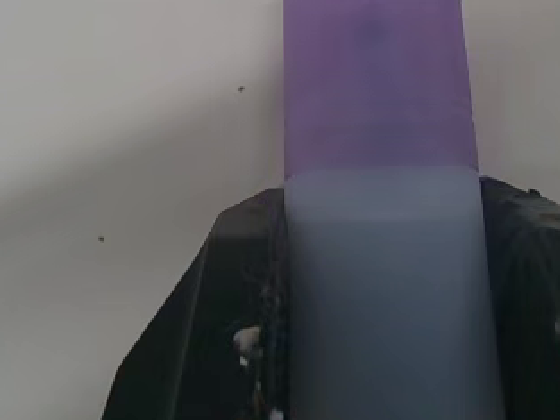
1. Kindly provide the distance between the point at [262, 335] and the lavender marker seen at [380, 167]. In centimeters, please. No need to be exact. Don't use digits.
three centimetres
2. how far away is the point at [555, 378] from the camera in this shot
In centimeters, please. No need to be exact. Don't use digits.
seven centimetres
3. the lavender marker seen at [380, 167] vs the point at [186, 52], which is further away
the point at [186, 52]
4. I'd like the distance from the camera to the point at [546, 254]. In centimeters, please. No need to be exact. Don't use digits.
seven centimetres
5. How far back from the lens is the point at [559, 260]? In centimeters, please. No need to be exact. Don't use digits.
seven centimetres
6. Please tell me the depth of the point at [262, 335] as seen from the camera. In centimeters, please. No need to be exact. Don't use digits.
seven centimetres
